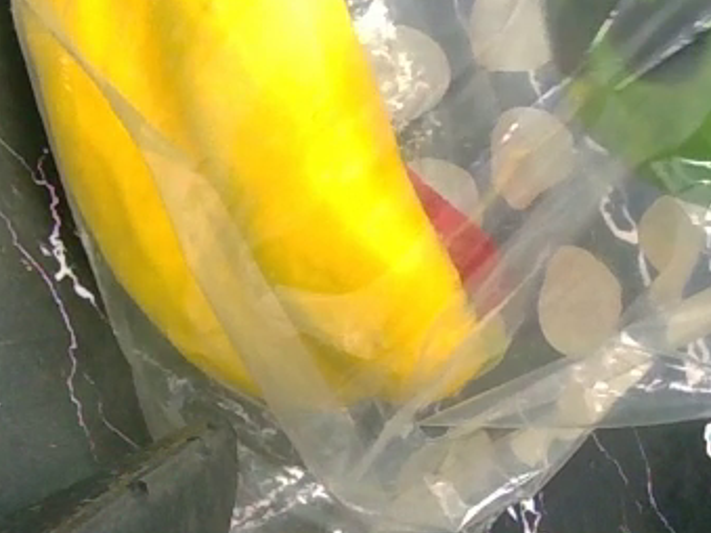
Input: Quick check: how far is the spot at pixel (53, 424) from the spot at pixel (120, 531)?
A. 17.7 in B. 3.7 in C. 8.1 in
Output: B
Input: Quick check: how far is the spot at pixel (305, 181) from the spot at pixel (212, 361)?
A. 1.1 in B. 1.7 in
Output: B
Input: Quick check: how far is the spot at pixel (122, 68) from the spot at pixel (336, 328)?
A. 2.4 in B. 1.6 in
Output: A
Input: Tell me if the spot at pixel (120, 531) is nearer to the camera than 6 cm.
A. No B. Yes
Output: A
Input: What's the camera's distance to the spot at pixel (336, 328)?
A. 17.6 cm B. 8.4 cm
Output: A
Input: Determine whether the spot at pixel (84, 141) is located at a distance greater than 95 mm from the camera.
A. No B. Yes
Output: B
